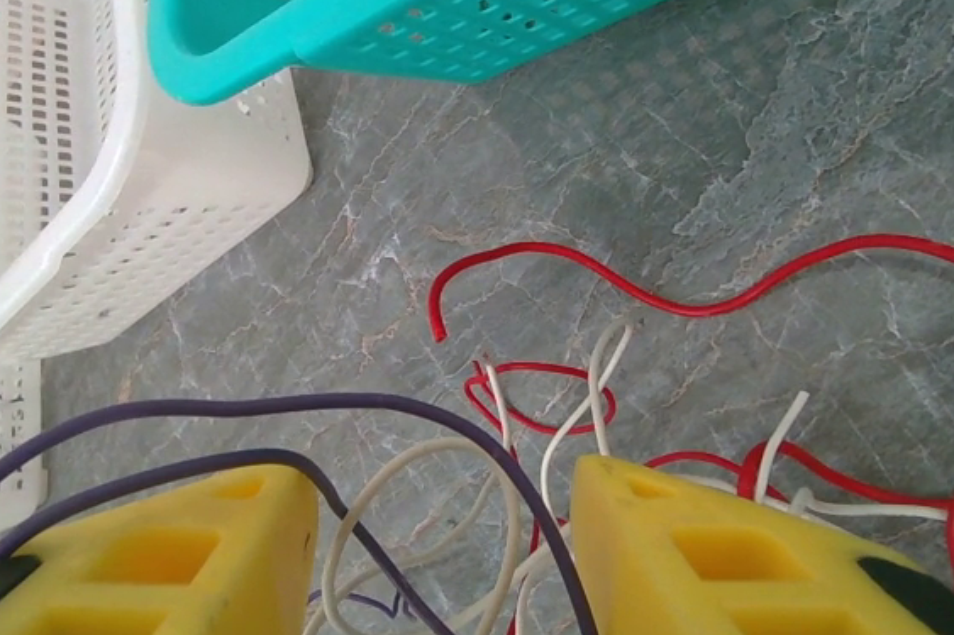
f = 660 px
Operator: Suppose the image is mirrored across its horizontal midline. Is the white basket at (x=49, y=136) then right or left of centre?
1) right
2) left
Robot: 2
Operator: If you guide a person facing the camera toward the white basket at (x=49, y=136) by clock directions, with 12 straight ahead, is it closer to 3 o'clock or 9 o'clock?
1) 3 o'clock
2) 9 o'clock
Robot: 1
